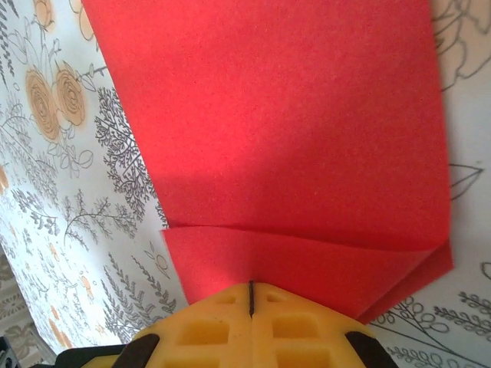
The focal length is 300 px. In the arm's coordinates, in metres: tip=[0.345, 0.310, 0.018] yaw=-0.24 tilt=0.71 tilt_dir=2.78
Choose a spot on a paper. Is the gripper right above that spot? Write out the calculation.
Paper: pixel (291, 261)
Going straight down, the gripper lands at: (261, 288)
Gap right in the picture ≈ 0.012 m
Gap up in the picture ≈ 0.016 m
Picture right, in the arm's axes = (cos(yaw), sin(yaw)) = (cos(-0.24), sin(-0.24)) = (0.971, -0.238)
Picture up, in the arm's axes = (-sin(yaw), cos(yaw)) = (0.238, 0.971)
Move = gap right × picture right + gap up × picture up = 0.012 × (0.971, -0.238) + 0.016 × (0.238, 0.971) = (0.015, 0.013) m
New position = tip + move = (0.345, 0.310) + (0.015, 0.013) = (0.360, 0.323) m
Length of the move = √(0.015² + 0.013²) = 0.01985 m
Lined up (within 0.02 m)? 0.01985 < 0.02, so yes
